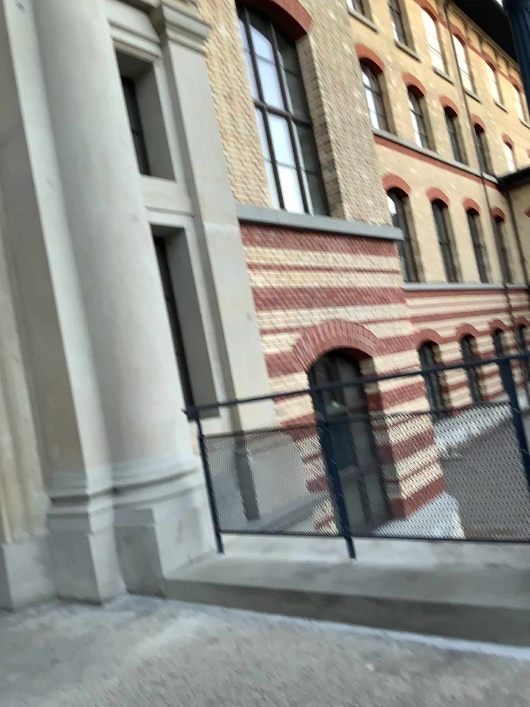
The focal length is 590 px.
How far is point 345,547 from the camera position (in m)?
3.40

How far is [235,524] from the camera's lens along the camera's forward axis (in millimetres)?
3963

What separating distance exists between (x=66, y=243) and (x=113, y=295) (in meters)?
0.58

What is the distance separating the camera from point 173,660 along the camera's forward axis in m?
2.83

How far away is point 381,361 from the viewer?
323 centimetres

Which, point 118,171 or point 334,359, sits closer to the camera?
point 334,359

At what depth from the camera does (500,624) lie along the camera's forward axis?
2.47 m

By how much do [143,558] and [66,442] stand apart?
40.2 inches

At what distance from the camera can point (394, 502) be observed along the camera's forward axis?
3223 millimetres

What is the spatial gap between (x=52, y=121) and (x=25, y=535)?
3068 millimetres

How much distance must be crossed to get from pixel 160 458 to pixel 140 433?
23 cm

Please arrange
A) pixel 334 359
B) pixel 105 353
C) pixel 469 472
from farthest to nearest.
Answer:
pixel 105 353, pixel 334 359, pixel 469 472

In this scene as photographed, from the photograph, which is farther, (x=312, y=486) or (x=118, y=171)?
(x=118, y=171)

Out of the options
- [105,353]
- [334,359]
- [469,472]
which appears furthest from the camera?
[105,353]

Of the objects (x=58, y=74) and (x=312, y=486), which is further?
(x=58, y=74)

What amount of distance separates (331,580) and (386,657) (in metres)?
0.58

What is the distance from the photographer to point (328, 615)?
9.73ft

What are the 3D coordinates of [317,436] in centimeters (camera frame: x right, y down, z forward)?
(32, 53, 346)

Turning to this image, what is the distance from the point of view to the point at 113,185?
14.1 ft

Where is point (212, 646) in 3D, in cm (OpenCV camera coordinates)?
(-25, 149, 290)

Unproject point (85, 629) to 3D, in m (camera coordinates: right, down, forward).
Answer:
(-1.04, 1.66, 3.43)

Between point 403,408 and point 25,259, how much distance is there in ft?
9.90

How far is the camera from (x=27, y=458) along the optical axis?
4359mm
